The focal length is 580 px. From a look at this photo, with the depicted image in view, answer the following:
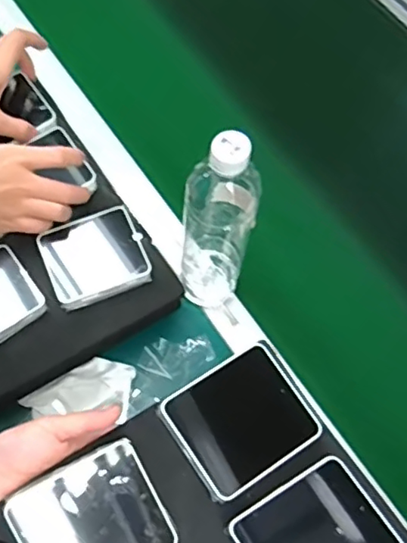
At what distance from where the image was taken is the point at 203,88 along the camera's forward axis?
1356mm

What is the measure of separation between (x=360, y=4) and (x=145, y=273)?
1.685 m

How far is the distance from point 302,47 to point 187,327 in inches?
68.85

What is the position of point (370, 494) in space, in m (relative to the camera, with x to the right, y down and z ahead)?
(0.122, 0.165, 0.426)

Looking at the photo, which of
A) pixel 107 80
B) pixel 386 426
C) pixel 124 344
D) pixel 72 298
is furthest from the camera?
pixel 107 80

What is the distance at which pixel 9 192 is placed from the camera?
1.821 ft

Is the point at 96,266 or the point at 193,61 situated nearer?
the point at 96,266

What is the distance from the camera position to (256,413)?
762 mm

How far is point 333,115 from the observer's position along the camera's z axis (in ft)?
7.066

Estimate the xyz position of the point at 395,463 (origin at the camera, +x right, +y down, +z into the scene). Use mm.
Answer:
(340, 346, 1052)

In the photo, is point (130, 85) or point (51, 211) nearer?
point (51, 211)

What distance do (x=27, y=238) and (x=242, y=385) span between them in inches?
13.49

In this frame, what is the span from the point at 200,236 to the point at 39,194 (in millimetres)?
175

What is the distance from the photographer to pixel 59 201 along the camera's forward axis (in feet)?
1.983

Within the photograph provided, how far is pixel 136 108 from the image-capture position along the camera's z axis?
1.363 m

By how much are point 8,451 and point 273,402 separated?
1.468 feet

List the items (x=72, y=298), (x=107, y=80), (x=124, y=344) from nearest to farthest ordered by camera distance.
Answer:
1. (x=72, y=298)
2. (x=124, y=344)
3. (x=107, y=80)

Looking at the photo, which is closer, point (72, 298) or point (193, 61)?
point (72, 298)

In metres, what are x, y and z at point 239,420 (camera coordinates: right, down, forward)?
(0.048, 0.201, 0.768)

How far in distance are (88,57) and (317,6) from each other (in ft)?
3.486

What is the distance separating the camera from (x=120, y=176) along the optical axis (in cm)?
79.1

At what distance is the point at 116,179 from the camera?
78.2 centimetres

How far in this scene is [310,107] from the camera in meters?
2.199
